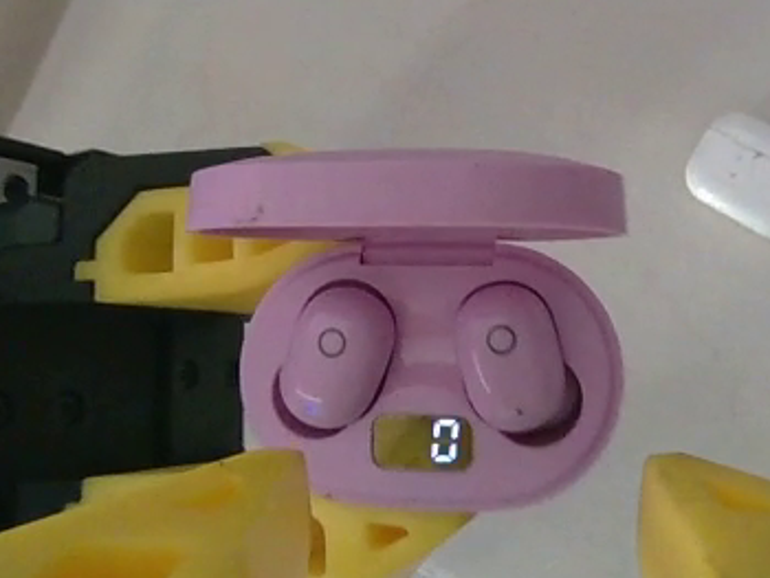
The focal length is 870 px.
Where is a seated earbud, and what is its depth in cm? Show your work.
Pixel: (346, 335)
Opposite edges: (312, 424), (363, 288)
Apparent size = √((363 - 312)² + (424 - 288)²) = 145 px
Actual size ≈ 2.1 cm
Distance = focal length · actual size / apparent size = 870 · 2.1 / 145 = 12.6 cm
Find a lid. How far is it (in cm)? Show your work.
Pixel: (401, 194)
Opposite edges: (190, 194), (621, 194)
Apparent size = 621 - 190 = 431 px
Actual size ≈ 5.4 cm
Distance = focal length · actual size / apparent size = 870 · 5.4 / 431 = 10.9 cm
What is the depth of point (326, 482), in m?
0.131
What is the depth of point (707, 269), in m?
0.392
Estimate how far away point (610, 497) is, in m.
0.386
